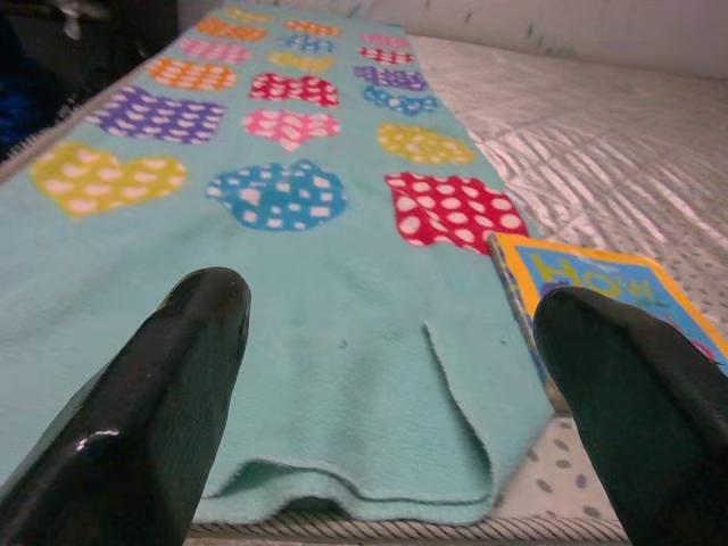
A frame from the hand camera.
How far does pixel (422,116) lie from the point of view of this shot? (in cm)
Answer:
70.3
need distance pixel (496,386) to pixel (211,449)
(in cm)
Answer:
22.7
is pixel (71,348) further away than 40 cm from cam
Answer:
No.
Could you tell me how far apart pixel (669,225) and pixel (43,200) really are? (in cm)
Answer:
62.4
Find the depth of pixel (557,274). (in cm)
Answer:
39.7
